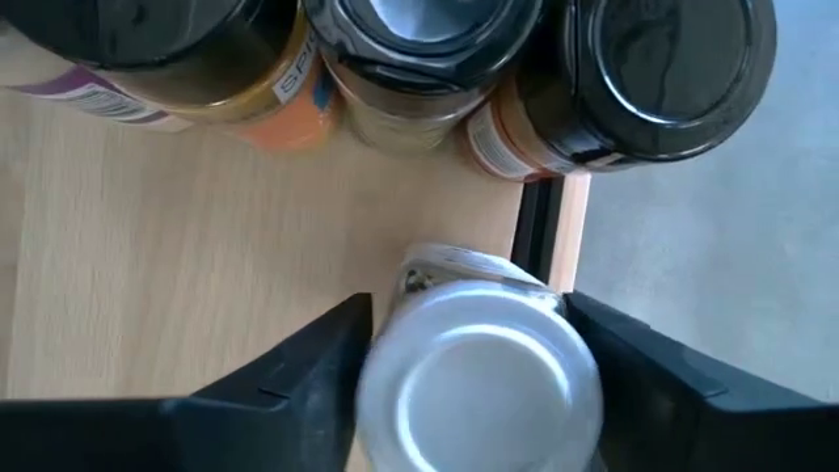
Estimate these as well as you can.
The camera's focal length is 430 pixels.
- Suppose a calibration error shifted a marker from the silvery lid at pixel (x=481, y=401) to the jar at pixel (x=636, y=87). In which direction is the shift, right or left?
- right
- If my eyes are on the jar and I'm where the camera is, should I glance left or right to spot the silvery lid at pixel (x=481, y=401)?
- left
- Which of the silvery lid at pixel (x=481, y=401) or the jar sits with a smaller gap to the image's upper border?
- the jar
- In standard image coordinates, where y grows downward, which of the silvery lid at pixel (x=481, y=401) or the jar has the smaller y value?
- the jar
